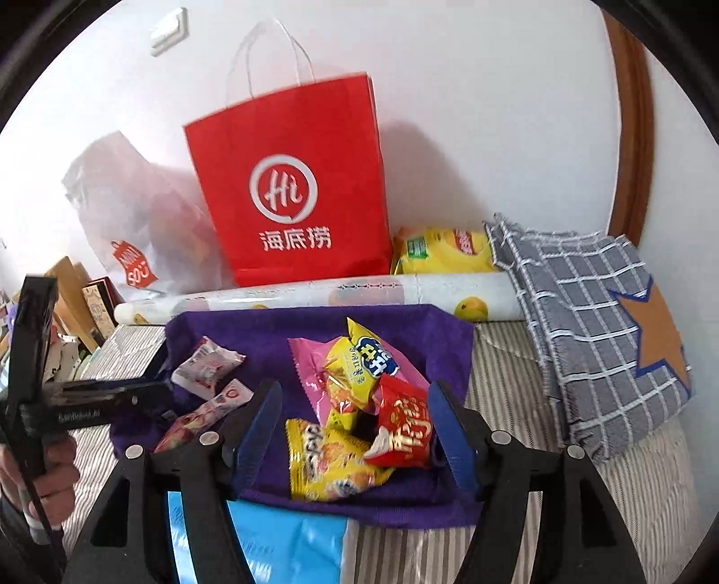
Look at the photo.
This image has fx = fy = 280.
<question>Quick one: how much further out is the surface at <223, 351> than the red packet seen at <405, 427> in centimetres?</question>
<answer>Depth difference is 13.3 centimeters.</answer>
<question>camera to the yellow snack bag seen at <328, 463> distance pls
I need it in centimetres.</question>
<answer>The depth is 15.8 centimeters.</answer>
<question>Please estimate how far the red paper bag seen at <288, 180> lies from the surface at <223, 351>. I need it in centimetres.</question>
<answer>Close to 21.0 centimeters.</answer>
